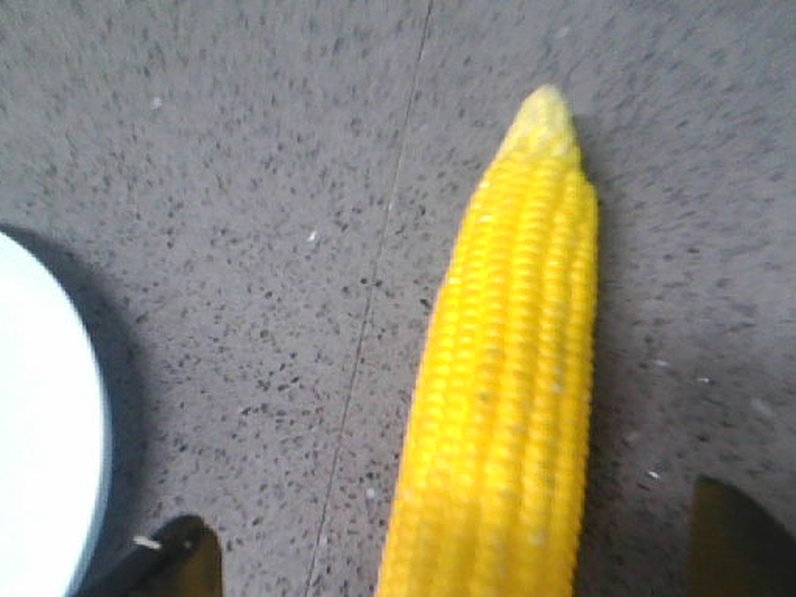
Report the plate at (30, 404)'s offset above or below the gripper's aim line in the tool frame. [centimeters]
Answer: 3.1 centimeters down
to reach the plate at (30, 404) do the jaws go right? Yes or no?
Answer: no
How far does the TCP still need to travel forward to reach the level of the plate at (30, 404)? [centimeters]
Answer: 12.9 centimeters
